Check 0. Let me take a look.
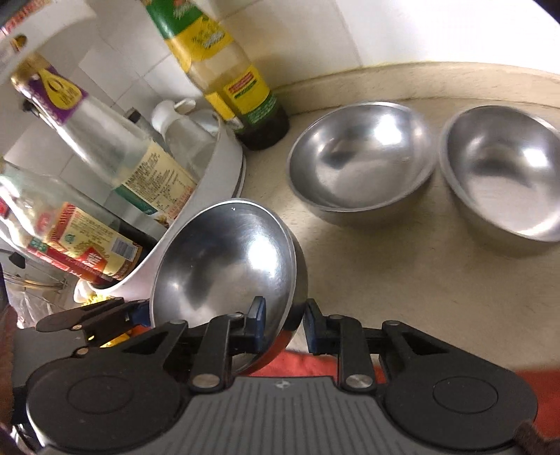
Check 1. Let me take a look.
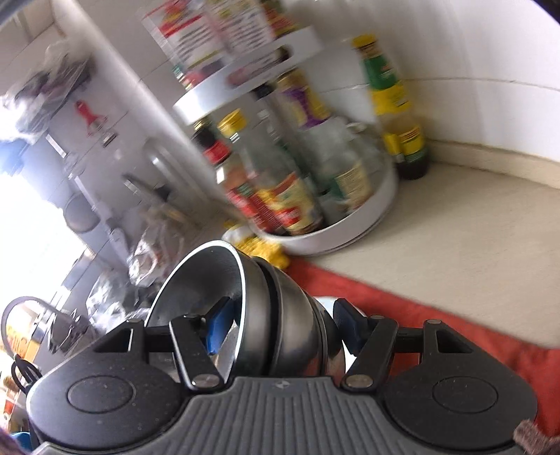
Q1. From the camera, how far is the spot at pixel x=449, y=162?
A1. The spot at pixel x=449, y=162 is at a depth of 15.6 inches.

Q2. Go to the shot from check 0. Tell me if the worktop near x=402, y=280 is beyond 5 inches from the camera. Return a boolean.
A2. True

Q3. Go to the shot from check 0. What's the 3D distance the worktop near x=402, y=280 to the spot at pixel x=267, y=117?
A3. As the crow flies, the worktop near x=402, y=280 to the spot at pixel x=267, y=117 is 9.0 inches.

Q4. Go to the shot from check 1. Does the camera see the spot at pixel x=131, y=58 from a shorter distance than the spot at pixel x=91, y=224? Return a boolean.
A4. True

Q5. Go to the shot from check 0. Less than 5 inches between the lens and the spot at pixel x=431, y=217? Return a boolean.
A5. False

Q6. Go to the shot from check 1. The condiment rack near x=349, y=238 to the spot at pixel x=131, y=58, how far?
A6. A straight line from the condiment rack near x=349, y=238 to the spot at pixel x=131, y=58 would be 21.3 inches long.

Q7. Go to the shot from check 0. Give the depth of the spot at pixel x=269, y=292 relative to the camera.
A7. The photo places the spot at pixel x=269, y=292 at a depth of 5.9 inches.

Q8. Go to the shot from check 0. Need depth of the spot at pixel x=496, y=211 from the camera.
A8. The spot at pixel x=496, y=211 lies at roughly 5.6 inches from the camera.

